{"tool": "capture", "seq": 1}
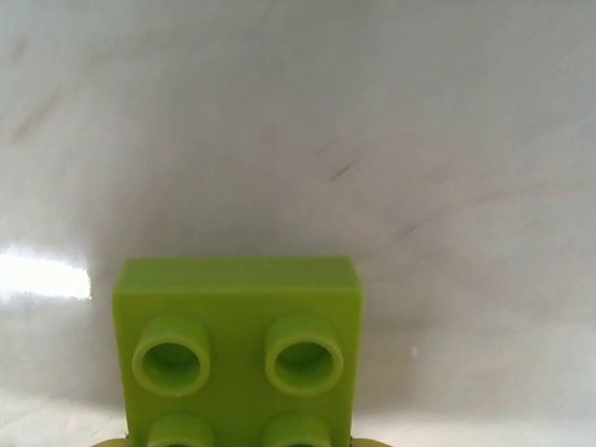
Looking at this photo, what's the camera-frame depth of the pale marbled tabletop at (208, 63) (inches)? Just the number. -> 3.2
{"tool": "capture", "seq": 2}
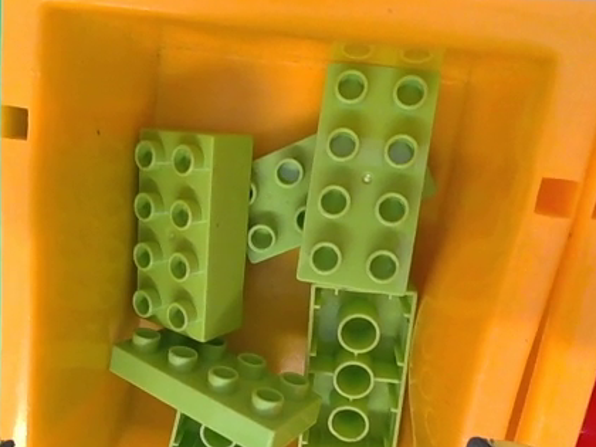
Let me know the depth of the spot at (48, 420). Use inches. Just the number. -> 5.5
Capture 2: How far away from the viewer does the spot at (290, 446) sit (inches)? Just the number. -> 7.9
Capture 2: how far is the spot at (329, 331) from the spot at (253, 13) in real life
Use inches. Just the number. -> 4.1
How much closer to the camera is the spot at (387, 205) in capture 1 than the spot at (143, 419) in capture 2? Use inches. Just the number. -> 4.6
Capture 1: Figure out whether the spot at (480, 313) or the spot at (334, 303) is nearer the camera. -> spot at (334, 303)
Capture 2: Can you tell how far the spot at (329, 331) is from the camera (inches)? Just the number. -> 7.1
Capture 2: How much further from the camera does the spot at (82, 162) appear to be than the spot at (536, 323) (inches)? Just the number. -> 0.9
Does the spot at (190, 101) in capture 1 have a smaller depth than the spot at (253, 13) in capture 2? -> yep
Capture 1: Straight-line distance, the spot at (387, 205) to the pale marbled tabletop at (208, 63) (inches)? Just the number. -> 1.4
